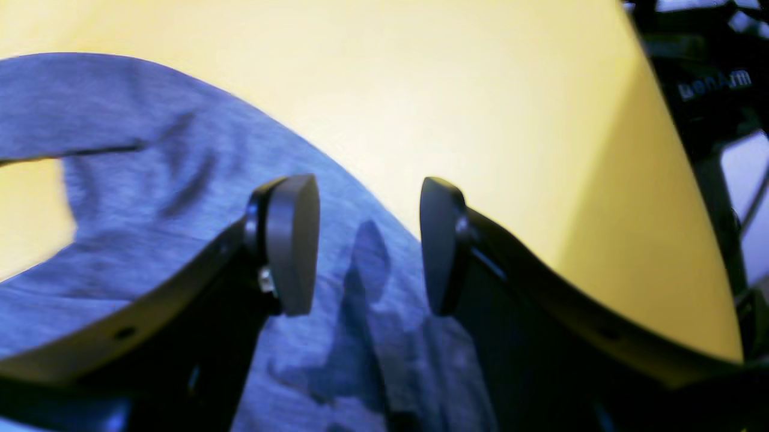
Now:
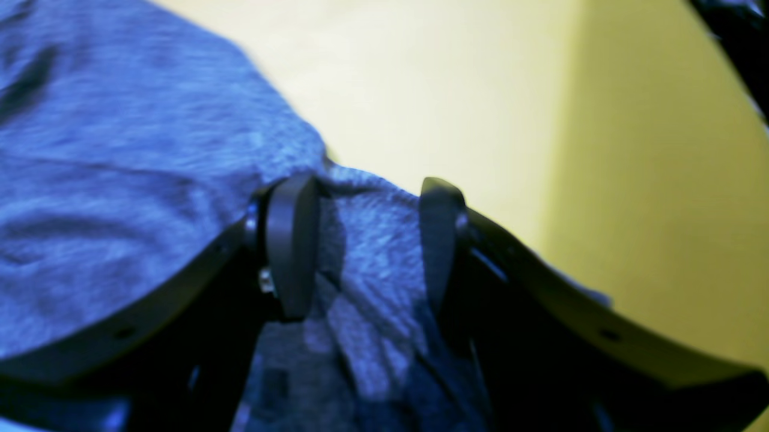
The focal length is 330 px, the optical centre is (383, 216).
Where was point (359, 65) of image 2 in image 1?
hidden
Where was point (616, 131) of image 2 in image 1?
[613, 262]
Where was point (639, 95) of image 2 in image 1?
[635, 238]
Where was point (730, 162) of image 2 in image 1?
[688, 293]
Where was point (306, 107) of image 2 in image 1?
[402, 220]
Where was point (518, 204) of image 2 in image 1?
hidden
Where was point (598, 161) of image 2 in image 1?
[597, 282]
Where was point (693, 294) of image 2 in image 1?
hidden
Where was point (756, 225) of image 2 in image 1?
[696, 338]
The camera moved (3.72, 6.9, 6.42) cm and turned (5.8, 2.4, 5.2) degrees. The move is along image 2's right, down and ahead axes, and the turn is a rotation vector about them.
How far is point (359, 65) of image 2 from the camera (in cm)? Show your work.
In image 1: hidden, so can't triangulate
Estimated depth ≈ 14.1 cm
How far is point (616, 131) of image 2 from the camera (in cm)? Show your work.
In image 1: (613, 262)
Lens distortion: small
Without the rotation = (613, 262) rotated by (-5.8, -2.4, -5.2) degrees = (601, 274)
Shift in y = 274 − 131 = 143 px
Pixels from centre = 274 − 216 = 58 px
Depth = (focal length × move down − pixels from centre × move ahead) / shift = (330 × 6.9 − 58 × 6.42) / 143 = (2277 − 372.36) / 143 = 1904.64 / 143 = 13.3 cm
